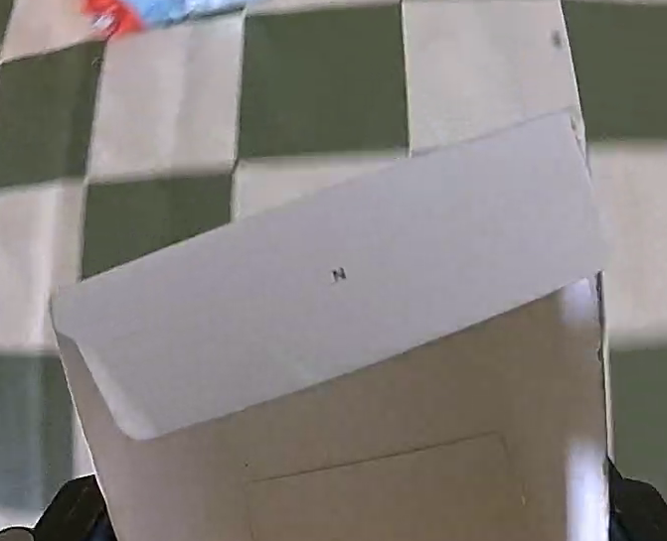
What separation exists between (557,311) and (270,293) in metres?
0.036

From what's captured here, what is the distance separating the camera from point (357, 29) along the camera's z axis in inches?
10.43

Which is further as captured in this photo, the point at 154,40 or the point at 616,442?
the point at 154,40

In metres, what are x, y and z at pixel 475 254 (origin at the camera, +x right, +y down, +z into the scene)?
(0.016, -0.002, 0.068)

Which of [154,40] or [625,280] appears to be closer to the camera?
[625,280]

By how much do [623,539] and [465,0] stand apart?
0.248 meters

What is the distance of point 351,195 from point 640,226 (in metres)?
0.204

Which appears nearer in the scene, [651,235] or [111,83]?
[651,235]

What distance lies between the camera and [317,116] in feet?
0.847

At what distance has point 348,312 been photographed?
0.070 meters

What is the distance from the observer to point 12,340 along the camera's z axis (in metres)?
0.258

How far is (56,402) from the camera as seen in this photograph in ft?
0.817

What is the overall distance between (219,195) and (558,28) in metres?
0.171

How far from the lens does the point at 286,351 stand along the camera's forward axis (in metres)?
0.071

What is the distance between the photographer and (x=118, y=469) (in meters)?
0.078

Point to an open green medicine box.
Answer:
(351, 479)

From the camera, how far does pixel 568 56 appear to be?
0.811ft

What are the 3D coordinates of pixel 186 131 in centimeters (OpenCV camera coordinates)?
(-6.7, -6.3, 26.6)
